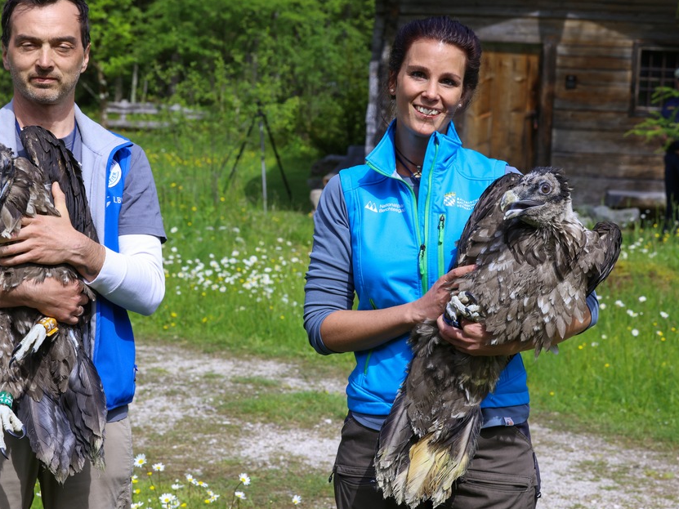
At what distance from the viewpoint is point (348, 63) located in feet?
74.8

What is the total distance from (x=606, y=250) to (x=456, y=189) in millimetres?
447

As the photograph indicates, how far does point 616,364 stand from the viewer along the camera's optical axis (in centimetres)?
759

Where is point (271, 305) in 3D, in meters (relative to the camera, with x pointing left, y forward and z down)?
(0.66, 9.11, 0.50)

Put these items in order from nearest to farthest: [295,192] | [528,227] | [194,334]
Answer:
[528,227] < [194,334] < [295,192]

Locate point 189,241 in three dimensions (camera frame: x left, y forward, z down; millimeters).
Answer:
(1731, 10698, -151)

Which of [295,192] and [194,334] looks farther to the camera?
[295,192]

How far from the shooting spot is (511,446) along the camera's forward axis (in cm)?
265

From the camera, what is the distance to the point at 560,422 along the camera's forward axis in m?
7.05

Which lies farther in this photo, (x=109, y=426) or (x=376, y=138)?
(x=376, y=138)

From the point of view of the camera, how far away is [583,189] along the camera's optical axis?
14.4 meters

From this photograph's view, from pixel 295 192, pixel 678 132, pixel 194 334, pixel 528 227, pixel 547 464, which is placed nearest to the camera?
pixel 528 227

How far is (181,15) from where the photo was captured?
27923 millimetres

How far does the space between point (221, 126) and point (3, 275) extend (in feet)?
35.9

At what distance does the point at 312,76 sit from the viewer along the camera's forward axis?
2610cm

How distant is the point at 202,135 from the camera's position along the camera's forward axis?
43.2 feet

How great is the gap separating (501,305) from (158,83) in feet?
88.6

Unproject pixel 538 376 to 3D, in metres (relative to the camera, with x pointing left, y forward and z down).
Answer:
(-1.61, 7.69, 0.99)

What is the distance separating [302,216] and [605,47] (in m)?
5.13

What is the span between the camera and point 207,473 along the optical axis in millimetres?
5873

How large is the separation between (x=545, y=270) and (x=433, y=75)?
2.08 feet

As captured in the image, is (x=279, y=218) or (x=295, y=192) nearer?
(x=279, y=218)

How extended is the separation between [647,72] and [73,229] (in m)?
13.1
